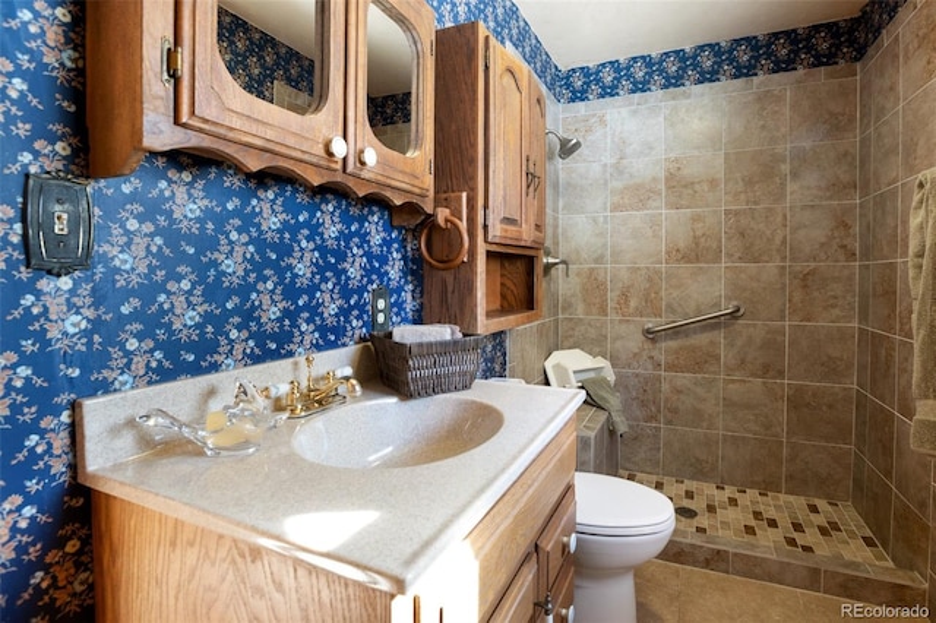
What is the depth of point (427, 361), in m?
1.153
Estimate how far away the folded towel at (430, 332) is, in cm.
121.5
